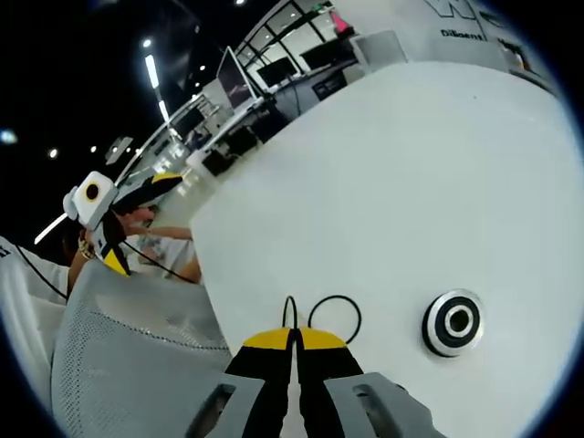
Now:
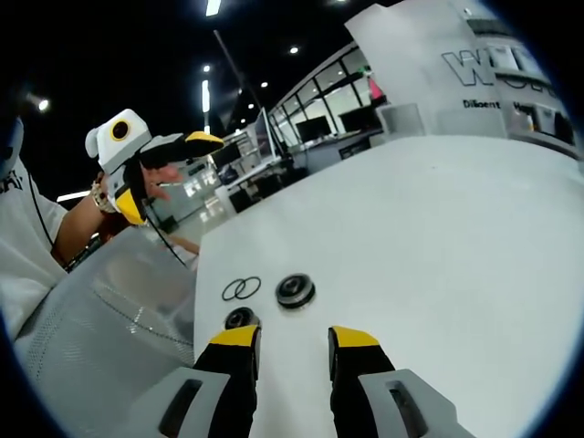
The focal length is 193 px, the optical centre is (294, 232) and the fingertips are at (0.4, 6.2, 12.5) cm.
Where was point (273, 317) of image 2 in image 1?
[435, 379]
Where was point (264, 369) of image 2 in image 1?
out of view
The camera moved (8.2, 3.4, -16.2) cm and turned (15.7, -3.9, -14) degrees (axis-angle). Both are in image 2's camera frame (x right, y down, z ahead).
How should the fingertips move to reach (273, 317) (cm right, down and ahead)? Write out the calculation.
In image 1: (435, 379)
Lens distortion: too large to triangulate
Depth ≈ 19.6 cm
Right of the camera ≈ -2.3 cm
Down from the camera ≈ 9.2 cm
Offset = (right, down, depth) - fingertips = (-2.3, 9.2, 19.6) - (0.4, 6.2, 12.5) = (-2.7, 3.0, 7.1) cm
Between the fingers? no
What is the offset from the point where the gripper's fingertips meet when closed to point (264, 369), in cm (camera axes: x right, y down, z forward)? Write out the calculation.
In image 1: out of view, so can't triangulate
Depth ≈ 14.0 cm
Right of the camera ≈ -2.7 cm
Down from the camera ≈ 12.2 cm
Offset = (right, down, depth) - fingertips = (-2.7, 12.2, 14.0) - (0.4, 6.2, 12.5) = (-3.1, 6.0, 1.5) cm
Between the fingers? no
